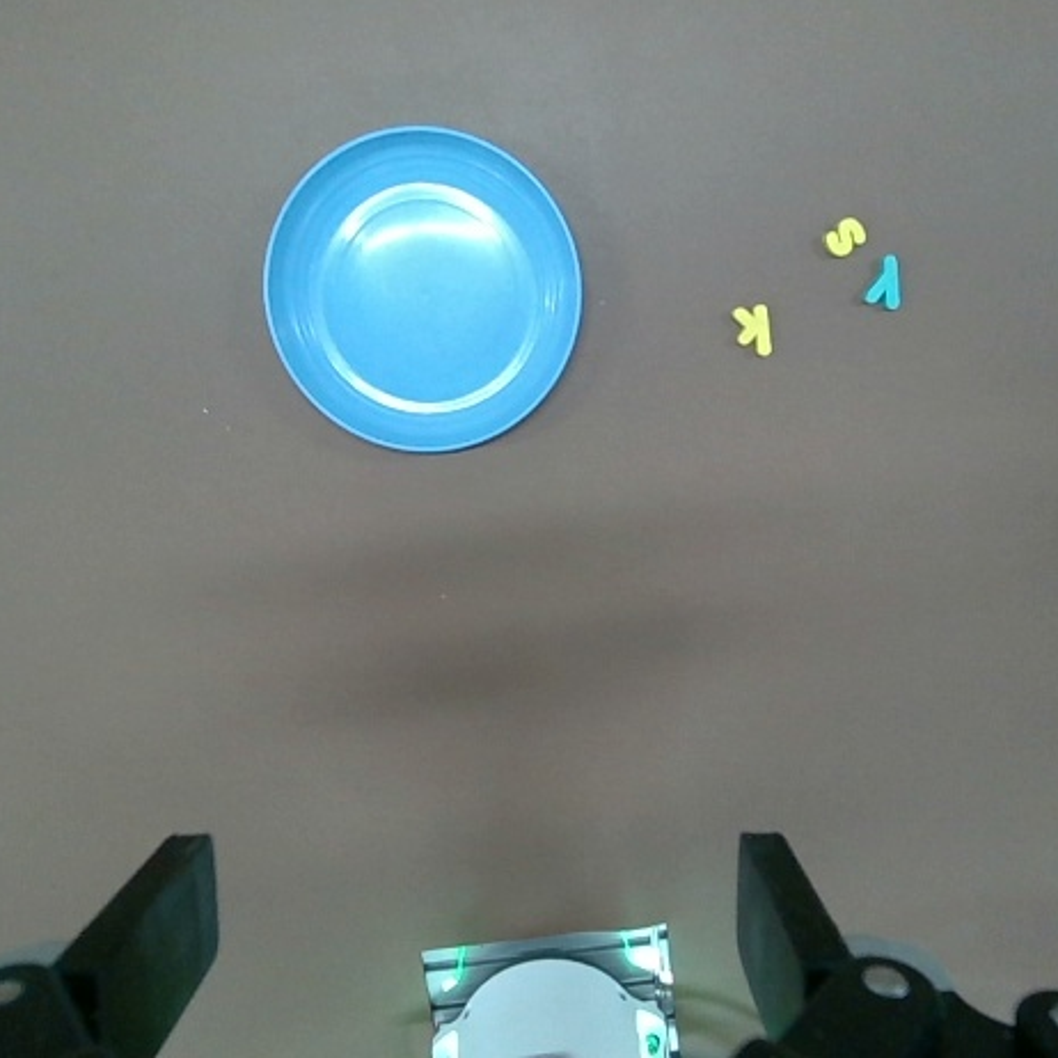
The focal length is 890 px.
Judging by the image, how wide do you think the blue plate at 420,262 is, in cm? approx. 19.6 cm
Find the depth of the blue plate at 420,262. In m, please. approx. 0.564 m
